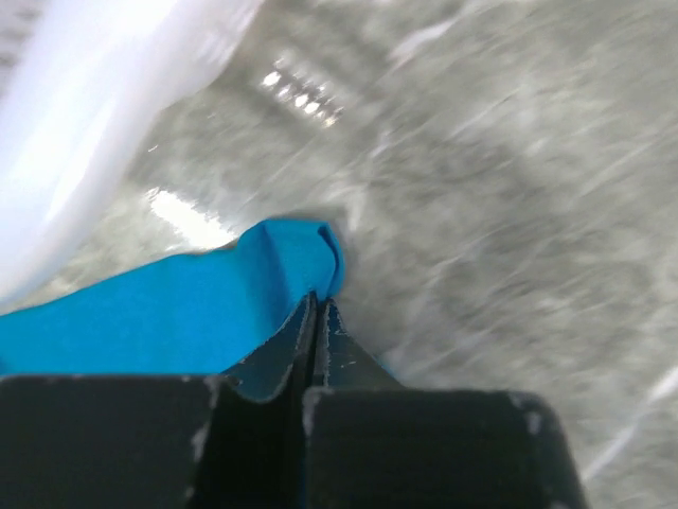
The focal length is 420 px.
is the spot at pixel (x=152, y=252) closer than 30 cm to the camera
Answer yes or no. Yes
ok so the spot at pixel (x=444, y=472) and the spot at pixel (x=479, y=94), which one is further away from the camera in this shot The spot at pixel (x=479, y=94).
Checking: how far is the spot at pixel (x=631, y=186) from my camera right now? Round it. About 13 cm.
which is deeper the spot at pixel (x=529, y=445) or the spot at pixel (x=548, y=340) The spot at pixel (x=548, y=340) is further.
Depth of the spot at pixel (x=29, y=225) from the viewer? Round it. Close to 15 cm.
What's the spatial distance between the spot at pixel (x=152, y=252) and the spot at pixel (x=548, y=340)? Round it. 15 cm or so.
